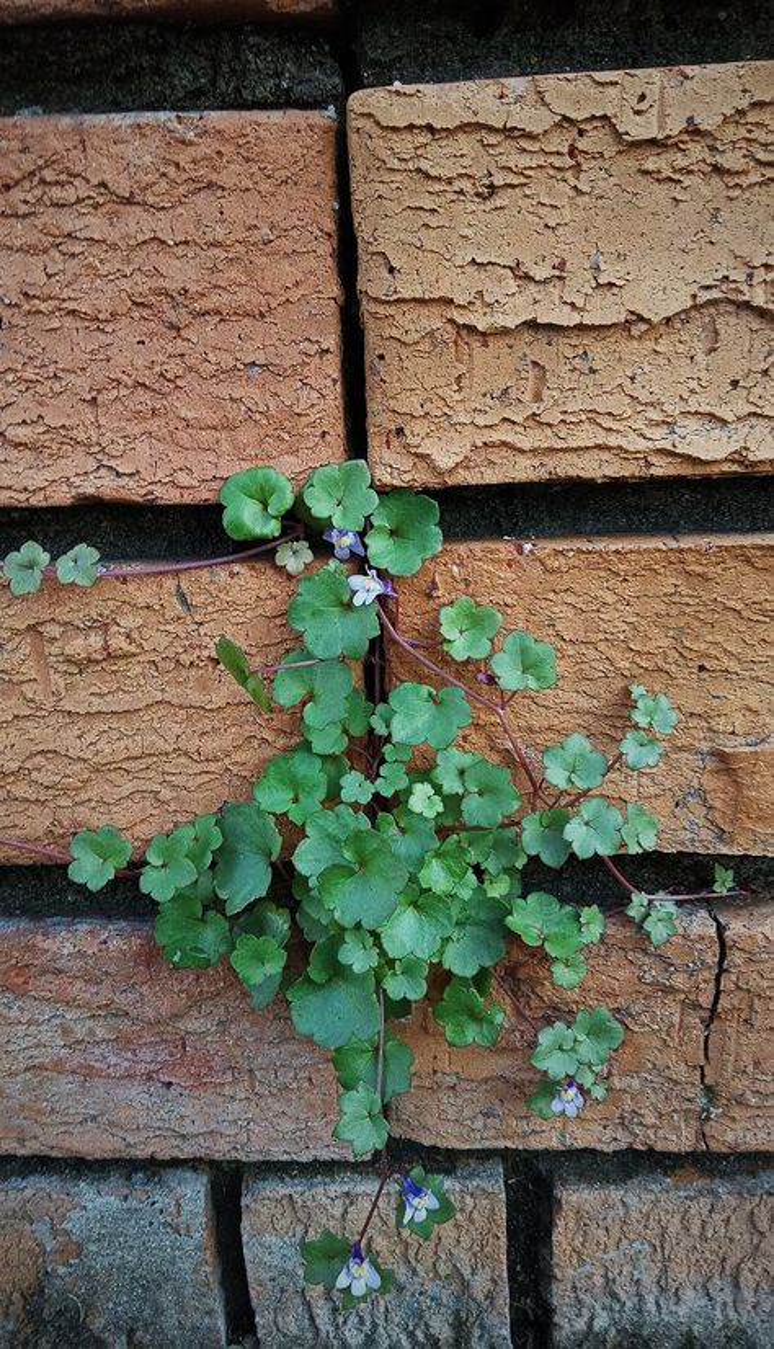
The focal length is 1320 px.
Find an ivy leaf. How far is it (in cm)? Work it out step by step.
Position in the image: (245, 854)
Opposite edges: (239, 912), (250, 802)
Apparent span = sqrt((250 - 239)^2 + (912 - 802)^2) = 111 px
Actual span ≈ 3.1 cm
Depth = focal length * actual span / apparent span = 1320 * 3.1 / 111 = 36.9 cm
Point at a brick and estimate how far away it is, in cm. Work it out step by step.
Position in the image: (636, 1070)
Opposite edges: (394, 1126), (714, 988)
Apparent span = sqrt((714 - 394)^2 + (1126 - 988)^2) = 348 px
Actual span ≈ 10.7 cm
Depth = focal length * actual span / apparent span = 1320 * 10.7 / 348 = 40.6 cm
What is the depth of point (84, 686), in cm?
37.9
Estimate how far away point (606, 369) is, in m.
0.350
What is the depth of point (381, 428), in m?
0.355
